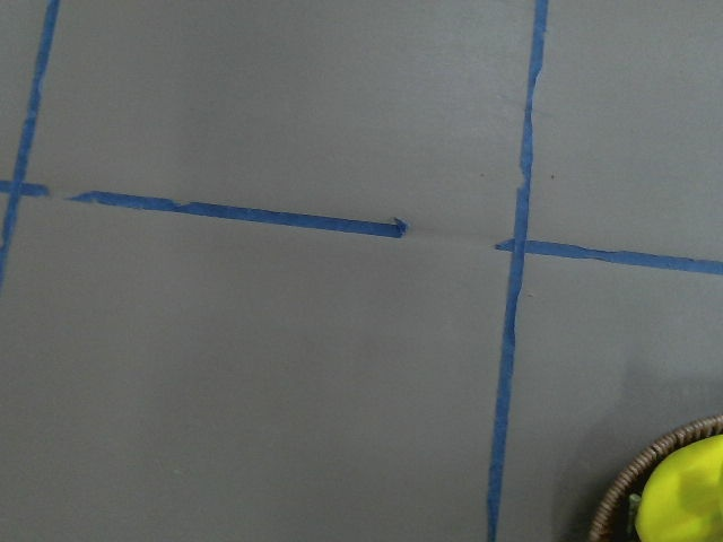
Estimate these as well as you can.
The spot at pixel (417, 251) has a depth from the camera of 40.1cm.
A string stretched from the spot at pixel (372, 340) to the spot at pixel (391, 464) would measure 9.1cm.
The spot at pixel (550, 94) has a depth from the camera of 41.5cm.
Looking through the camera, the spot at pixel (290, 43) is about 42.3cm away.
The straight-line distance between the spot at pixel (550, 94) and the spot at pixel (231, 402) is 34.5cm.
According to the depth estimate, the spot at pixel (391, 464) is 38.3cm from the camera.
